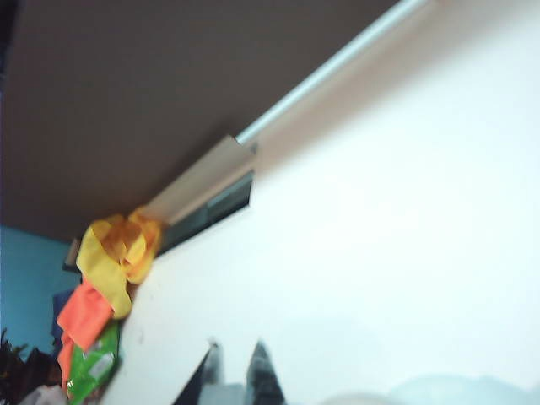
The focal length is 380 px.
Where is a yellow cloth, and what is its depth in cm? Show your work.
Pixel: (119, 246)
Endpoints: (98, 290), (136, 210)
Size in the image = sqrt((136 - 98)^2 + (290 - 210)^2) = 89 px
Physical size ≈ 17.7 cm
Distance from the camera = focal length * physical size / size in the image = 380 * 17.7 / 89 = 75.6 cm
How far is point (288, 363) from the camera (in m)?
0.365
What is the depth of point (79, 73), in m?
0.509
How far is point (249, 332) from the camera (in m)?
0.434
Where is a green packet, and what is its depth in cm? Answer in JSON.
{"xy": [93, 366], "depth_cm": 69.7}
